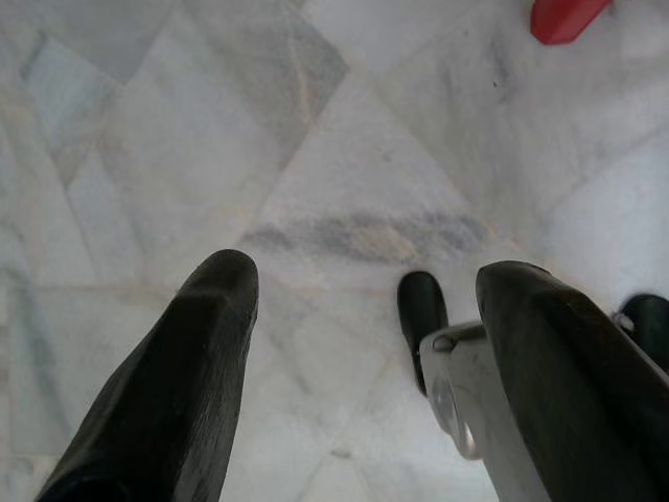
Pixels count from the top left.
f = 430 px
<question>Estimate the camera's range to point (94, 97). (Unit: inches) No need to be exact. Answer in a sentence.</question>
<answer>The range from the camera to point (94, 97) is 30 in.</answer>
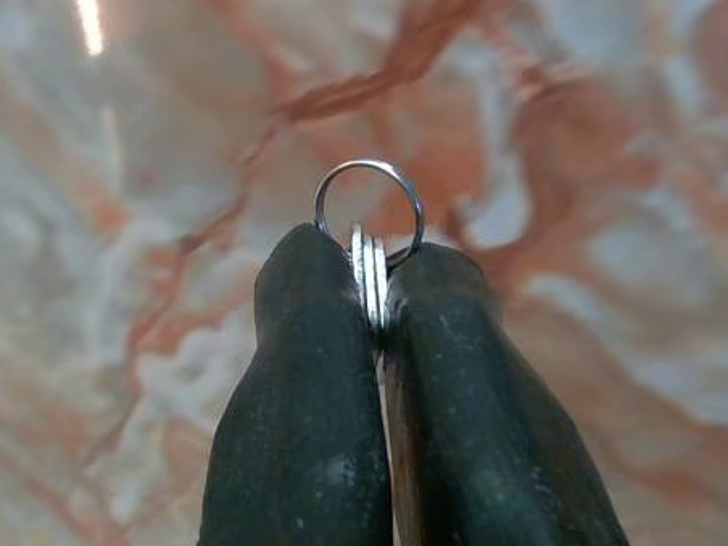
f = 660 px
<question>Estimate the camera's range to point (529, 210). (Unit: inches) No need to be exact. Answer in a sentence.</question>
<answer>The range from the camera to point (529, 210) is 9 in.</answer>
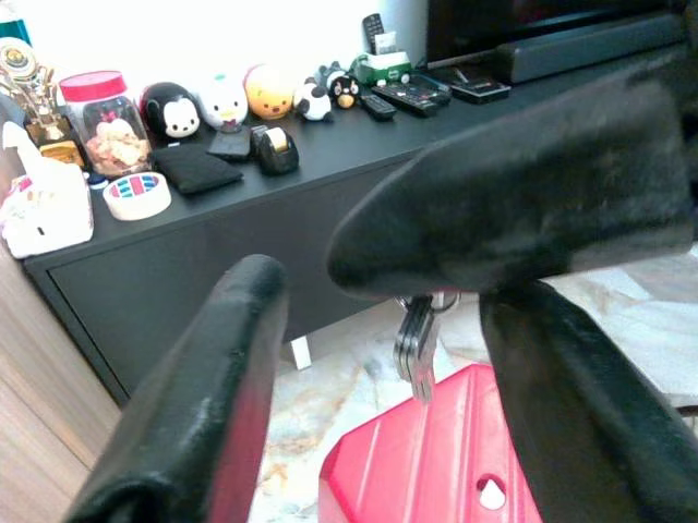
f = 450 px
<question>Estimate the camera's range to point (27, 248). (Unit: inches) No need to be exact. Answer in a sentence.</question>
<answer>The range from the camera to point (27, 248) is 23 in.</answer>
